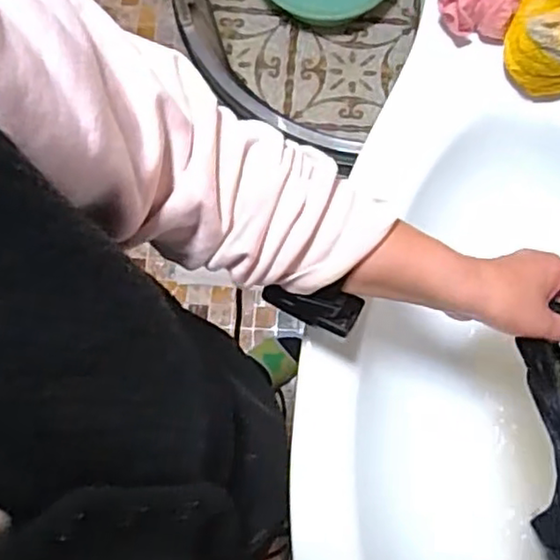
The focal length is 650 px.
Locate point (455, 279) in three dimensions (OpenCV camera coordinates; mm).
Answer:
(119, -1, 427)

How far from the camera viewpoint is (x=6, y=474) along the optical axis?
9.12 inches

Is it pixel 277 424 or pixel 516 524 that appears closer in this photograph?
pixel 277 424

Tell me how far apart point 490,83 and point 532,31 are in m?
0.08

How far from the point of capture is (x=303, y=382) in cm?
54.2

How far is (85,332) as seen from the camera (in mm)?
268

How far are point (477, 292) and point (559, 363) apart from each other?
113 mm

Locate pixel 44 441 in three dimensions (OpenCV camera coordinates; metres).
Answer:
(-0.083, 0.058, 0.246)

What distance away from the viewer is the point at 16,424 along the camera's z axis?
23.5 centimetres

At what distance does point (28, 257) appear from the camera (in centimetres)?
24.1

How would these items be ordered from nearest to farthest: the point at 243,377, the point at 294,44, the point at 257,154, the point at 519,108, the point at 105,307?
1. the point at 105,307
2. the point at 257,154
3. the point at 243,377
4. the point at 519,108
5. the point at 294,44

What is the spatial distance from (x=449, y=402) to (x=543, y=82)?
1.043 ft

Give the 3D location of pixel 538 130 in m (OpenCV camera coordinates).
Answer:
(0.251, -0.145, 0.600)

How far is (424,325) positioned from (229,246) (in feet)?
0.98

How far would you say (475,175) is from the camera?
0.60m

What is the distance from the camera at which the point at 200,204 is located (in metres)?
0.37

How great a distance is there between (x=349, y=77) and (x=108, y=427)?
57.86 inches

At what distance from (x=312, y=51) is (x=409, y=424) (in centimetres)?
126.9

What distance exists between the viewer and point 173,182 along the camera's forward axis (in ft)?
1.20

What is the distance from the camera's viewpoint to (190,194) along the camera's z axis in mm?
368

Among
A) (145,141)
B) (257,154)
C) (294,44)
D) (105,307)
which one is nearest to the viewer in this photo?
(105,307)

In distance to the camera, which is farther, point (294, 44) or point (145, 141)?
point (294, 44)
